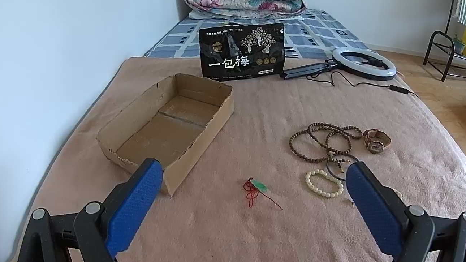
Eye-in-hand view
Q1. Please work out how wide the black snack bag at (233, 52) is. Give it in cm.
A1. ~14.9cm.

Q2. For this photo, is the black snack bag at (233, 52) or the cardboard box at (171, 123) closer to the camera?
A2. The cardboard box.

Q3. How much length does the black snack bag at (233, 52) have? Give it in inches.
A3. ~9.2in.

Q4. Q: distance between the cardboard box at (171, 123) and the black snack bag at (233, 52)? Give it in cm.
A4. ~25.7cm.

